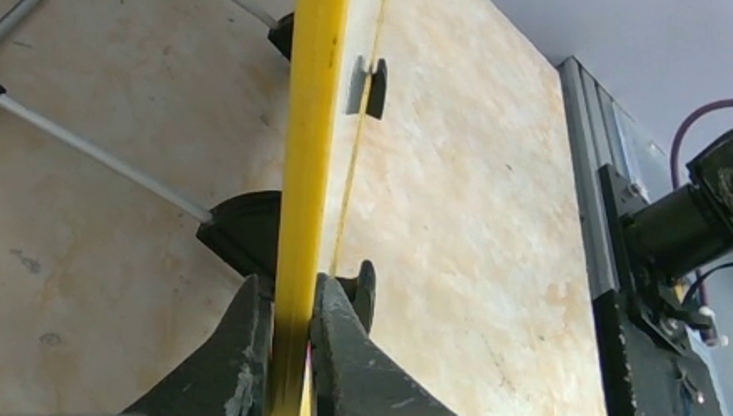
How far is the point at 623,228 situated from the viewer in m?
0.603

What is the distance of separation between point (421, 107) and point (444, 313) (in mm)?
165

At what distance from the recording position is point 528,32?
0.848m

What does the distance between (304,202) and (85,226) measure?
15.3cm

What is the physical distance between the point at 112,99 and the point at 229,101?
0.219 ft

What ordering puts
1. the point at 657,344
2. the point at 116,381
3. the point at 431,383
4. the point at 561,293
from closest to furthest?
the point at 116,381 → the point at 431,383 → the point at 561,293 → the point at 657,344

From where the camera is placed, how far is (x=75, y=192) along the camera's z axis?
0.235 meters

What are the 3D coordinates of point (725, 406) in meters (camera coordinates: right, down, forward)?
(0.269, 0.150, 0.575)

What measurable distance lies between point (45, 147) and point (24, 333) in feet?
0.230

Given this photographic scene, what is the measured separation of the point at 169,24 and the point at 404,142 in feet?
0.541

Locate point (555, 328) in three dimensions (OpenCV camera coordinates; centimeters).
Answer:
(11.2, 7.2, 44.9)

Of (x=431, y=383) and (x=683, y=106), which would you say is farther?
(x=683, y=106)

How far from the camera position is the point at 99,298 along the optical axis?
22.1cm

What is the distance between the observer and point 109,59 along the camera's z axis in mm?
282

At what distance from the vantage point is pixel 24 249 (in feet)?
0.688

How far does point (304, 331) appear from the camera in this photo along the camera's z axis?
0.397 feet

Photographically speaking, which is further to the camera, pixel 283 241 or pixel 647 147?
pixel 647 147

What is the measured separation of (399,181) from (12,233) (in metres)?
0.233

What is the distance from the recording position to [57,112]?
0.810ft

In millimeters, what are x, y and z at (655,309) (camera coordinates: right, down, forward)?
(211, 75, 556)

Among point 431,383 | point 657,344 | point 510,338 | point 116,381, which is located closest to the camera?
point 116,381

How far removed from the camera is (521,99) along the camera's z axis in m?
0.651
